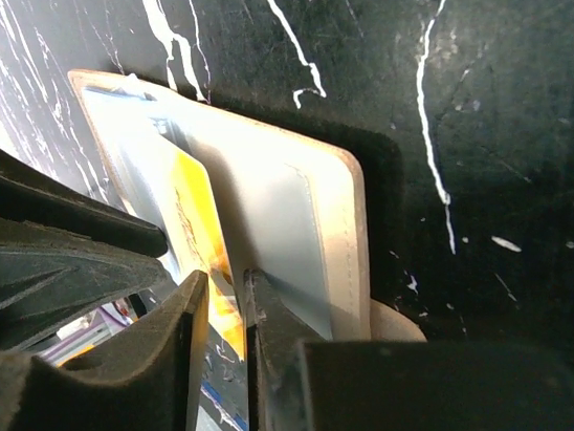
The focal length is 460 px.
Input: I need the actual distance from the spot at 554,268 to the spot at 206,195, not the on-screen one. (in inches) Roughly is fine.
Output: The distance is about 4 inches.
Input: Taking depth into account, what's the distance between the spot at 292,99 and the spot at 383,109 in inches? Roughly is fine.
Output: ~1 inch
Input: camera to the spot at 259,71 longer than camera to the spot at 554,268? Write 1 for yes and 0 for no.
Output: 1
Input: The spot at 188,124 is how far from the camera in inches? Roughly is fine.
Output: Depth: 5 inches.
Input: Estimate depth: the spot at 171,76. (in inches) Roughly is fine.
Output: Close to 5 inches.
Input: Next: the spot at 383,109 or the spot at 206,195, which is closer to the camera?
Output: The spot at 383,109 is nearer the lens.
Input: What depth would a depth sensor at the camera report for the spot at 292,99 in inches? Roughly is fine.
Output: 4 inches.
